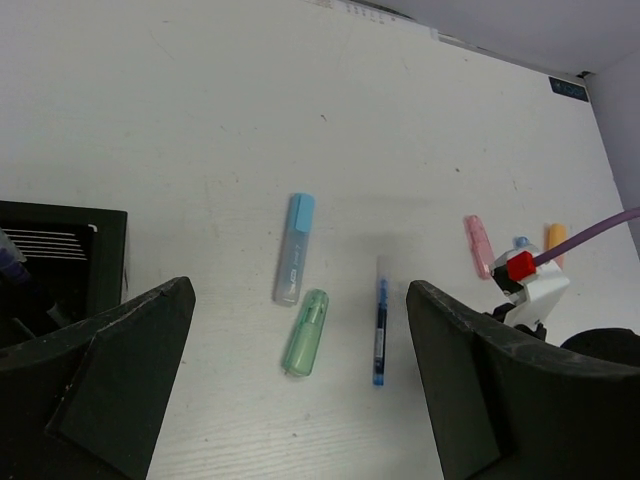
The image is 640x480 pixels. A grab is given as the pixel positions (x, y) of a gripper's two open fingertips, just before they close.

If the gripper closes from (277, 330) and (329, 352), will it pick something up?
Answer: Yes

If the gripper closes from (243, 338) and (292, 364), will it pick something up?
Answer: No

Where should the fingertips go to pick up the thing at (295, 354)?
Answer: [[285, 321], [327, 339]]

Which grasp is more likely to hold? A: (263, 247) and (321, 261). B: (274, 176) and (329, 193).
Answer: A

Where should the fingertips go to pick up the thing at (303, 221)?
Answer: [[273, 242], [314, 254]]

